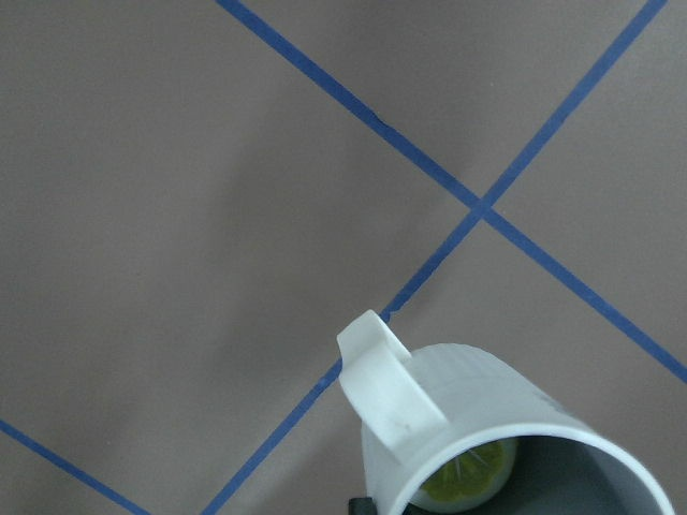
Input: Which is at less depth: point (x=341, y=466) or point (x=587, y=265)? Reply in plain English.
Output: Point (x=587, y=265), by the look of it.
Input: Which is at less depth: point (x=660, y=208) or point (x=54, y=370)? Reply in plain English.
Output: Point (x=660, y=208), by the look of it.
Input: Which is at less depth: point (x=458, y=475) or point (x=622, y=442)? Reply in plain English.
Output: Point (x=458, y=475), by the look of it.
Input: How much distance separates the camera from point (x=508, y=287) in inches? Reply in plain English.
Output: Estimated at 14.8 inches.
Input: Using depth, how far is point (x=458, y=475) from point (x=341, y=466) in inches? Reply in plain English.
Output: About 8.6 inches apart.
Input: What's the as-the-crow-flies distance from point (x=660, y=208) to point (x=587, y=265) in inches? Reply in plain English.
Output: 2.5 inches or so.
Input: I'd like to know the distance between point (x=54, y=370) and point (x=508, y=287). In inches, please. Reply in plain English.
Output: Approximately 14.6 inches.
